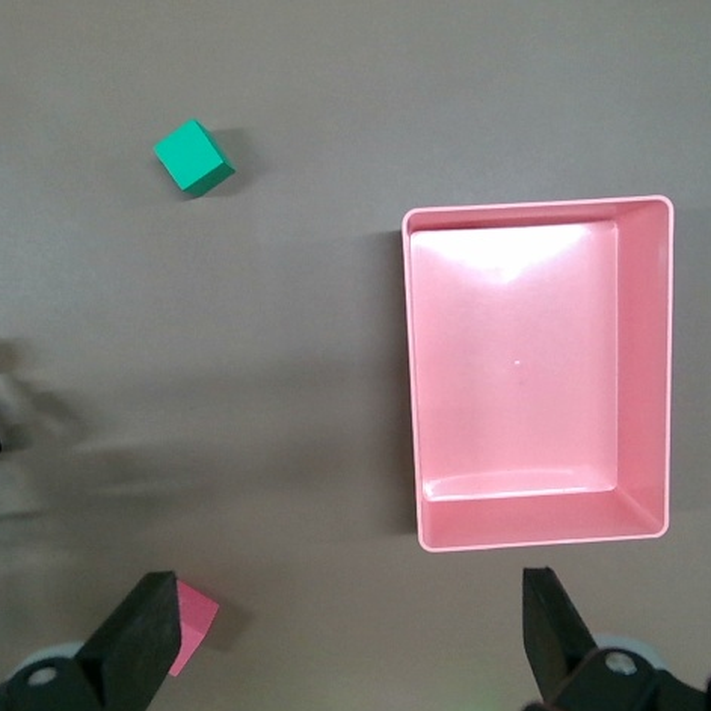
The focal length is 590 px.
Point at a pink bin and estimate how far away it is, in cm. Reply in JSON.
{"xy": [539, 302], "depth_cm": 61.9}
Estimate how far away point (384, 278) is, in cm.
61.4
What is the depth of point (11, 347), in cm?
62.3
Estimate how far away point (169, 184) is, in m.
0.60
